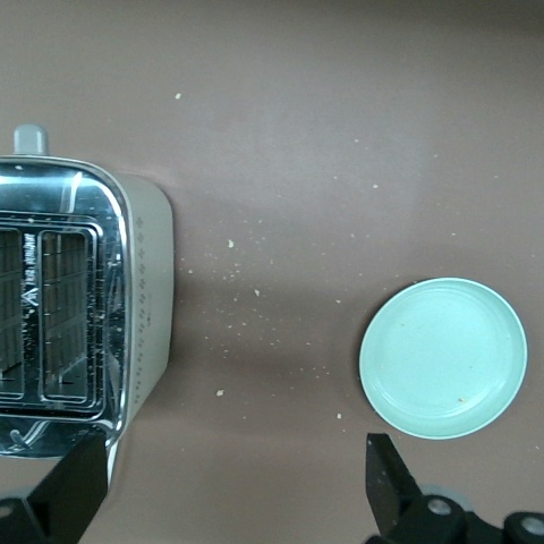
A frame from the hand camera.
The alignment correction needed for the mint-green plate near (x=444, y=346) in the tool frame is 0.23 m to the right and 0.05 m down.
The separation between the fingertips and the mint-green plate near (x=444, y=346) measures 0.43 m.
